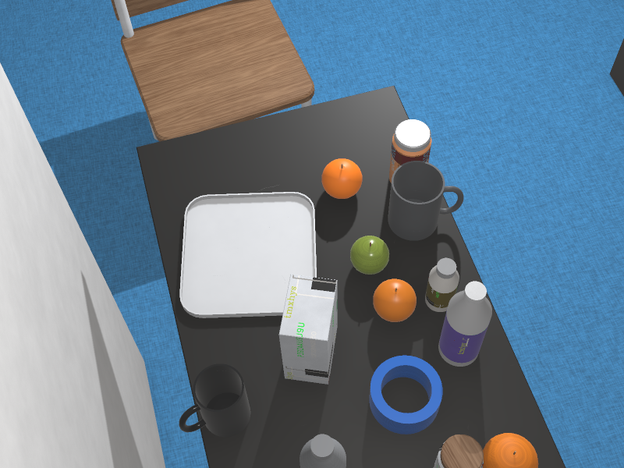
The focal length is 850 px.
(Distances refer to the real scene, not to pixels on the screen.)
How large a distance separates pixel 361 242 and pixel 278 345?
0.702ft

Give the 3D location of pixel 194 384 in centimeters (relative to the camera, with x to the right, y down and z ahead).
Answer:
(-16.8, 21.6, 122.2)

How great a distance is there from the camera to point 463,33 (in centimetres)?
297.6

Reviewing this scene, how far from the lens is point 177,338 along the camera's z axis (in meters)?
2.392

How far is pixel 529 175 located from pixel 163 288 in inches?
46.08

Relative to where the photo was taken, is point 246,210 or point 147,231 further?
point 147,231

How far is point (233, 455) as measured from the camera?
1.280m

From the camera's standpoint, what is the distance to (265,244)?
146.7 centimetres

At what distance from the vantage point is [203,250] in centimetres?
146.3

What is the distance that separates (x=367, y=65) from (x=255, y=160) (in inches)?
56.85

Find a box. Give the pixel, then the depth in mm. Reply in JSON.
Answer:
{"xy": [309, 328], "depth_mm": 1205}

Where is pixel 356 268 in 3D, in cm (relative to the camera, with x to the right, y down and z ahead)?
(7.4, 5.7, 141.1)

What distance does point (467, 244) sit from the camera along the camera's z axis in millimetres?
2530

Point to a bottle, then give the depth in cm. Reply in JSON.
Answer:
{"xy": [441, 285], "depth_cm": 132.6}

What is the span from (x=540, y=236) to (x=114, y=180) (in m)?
1.318

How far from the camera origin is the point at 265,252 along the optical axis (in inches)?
57.43

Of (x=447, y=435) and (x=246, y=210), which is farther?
(x=246, y=210)

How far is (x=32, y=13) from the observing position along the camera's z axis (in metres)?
3.076

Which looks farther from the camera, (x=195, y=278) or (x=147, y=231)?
(x=147, y=231)
